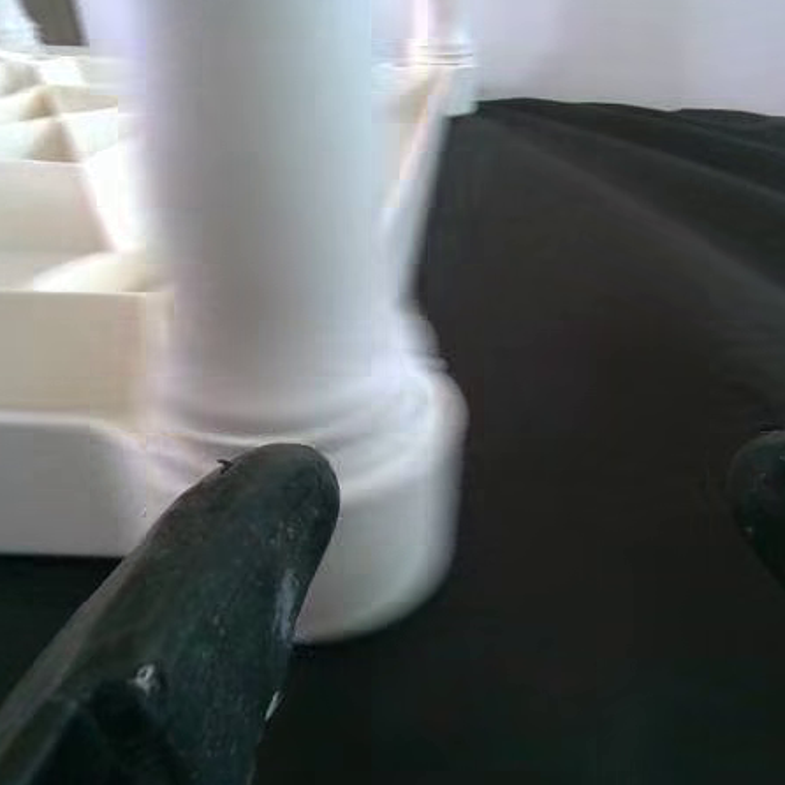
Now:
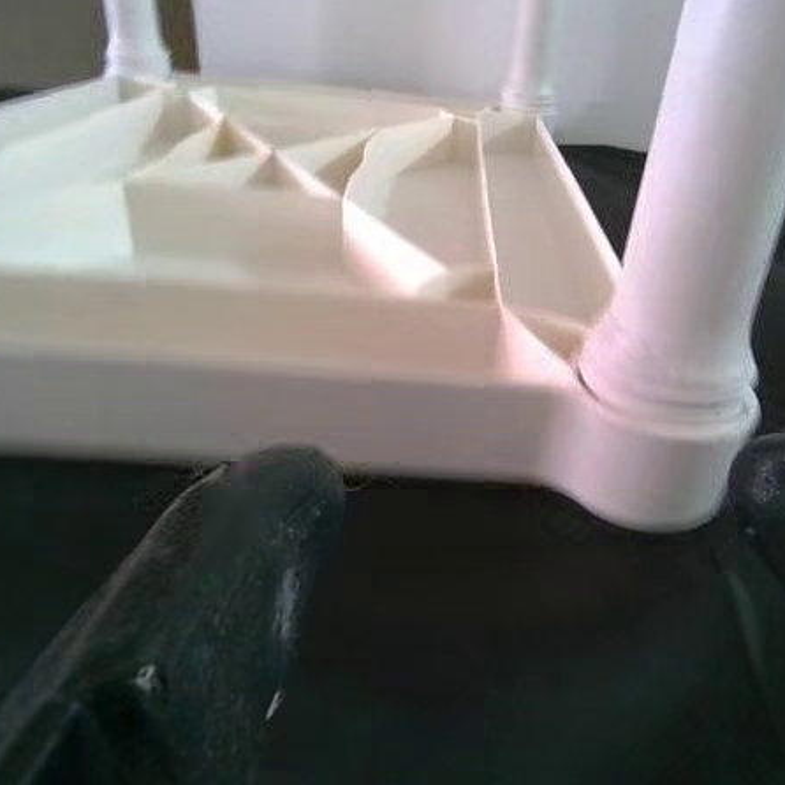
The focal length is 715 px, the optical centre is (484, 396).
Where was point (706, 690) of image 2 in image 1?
out of view
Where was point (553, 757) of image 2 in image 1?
out of view
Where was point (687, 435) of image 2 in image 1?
hidden
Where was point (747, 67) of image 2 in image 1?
out of view
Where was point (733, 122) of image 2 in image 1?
out of view
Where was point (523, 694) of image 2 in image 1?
out of view
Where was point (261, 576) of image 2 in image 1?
on the gripper
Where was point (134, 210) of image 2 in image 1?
out of view
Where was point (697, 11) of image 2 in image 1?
out of view
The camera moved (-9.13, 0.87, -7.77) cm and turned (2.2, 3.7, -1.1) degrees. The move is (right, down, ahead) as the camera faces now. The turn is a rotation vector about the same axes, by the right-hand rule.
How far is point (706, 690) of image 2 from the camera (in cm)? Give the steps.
Match in image 1: out of view, so can't triangulate
Depth by eye: about 16.1 cm
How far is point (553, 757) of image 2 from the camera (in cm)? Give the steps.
Match in image 1: out of view, so can't triangulate
Depth by eye: about 14.4 cm
